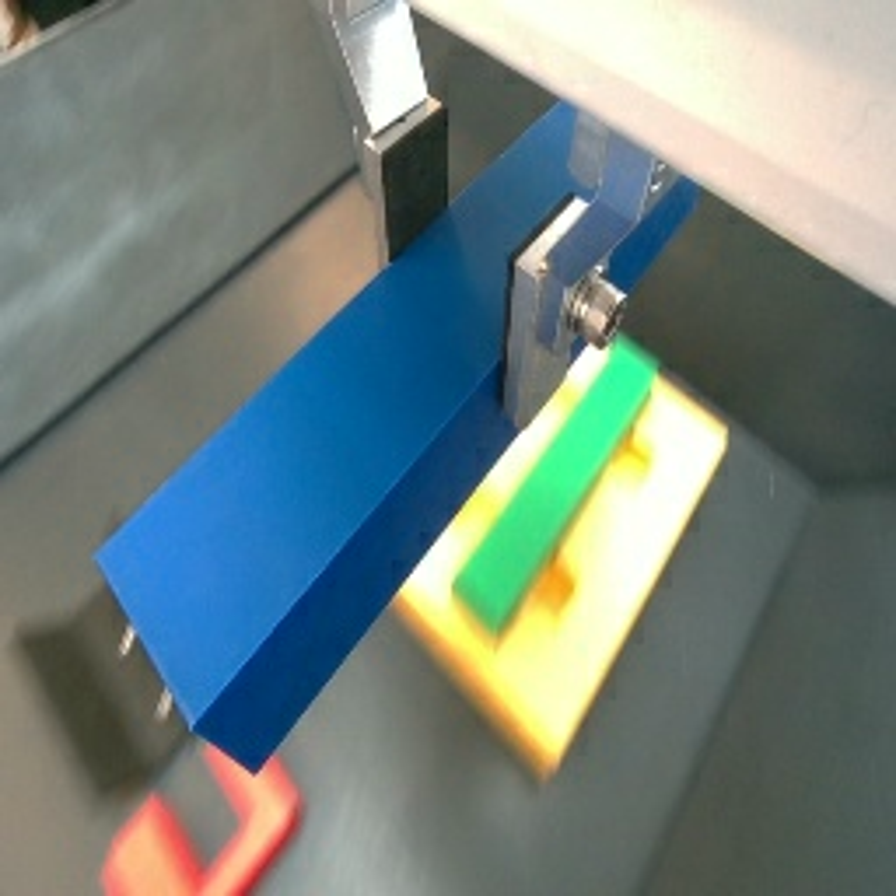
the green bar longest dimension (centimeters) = 20.3
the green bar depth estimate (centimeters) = 34.5
